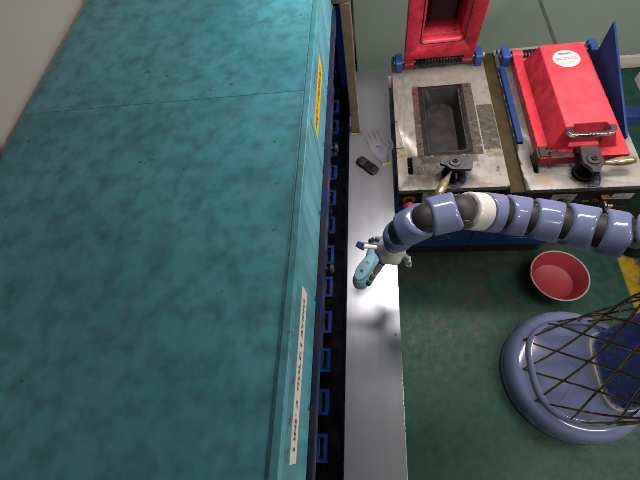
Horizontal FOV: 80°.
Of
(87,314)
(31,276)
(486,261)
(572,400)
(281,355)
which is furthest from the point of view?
(486,261)

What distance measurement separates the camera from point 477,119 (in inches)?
58.79

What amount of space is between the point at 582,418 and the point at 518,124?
1.25 meters

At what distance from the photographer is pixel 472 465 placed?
1747 millimetres

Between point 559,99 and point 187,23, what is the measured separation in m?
1.22

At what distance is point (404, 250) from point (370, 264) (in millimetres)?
319

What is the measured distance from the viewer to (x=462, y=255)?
2.22m

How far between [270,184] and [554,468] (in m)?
1.92

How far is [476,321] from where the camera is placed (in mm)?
2039

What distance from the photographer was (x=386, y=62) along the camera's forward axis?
275.9 centimetres

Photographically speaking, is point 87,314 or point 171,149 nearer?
point 87,314

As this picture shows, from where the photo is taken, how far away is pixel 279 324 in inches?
19.62

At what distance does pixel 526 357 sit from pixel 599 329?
0.37 metres

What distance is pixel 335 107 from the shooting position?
2162mm

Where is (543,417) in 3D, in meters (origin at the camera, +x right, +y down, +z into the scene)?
(0.967, 0.768, 1.641)

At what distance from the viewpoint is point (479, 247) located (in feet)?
7.14

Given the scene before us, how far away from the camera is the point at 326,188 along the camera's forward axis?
0.89m

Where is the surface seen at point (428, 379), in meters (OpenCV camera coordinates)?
(0.555, 0.714, 1.941)

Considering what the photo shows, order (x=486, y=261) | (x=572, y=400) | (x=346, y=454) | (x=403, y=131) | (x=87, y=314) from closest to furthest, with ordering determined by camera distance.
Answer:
(x=87, y=314), (x=346, y=454), (x=403, y=131), (x=572, y=400), (x=486, y=261)

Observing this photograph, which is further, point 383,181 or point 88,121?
point 383,181

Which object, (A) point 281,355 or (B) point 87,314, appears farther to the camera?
(B) point 87,314

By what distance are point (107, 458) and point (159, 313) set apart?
7.03 inches

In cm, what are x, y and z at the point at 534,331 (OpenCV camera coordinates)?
(99.3, 42.4, 175.7)
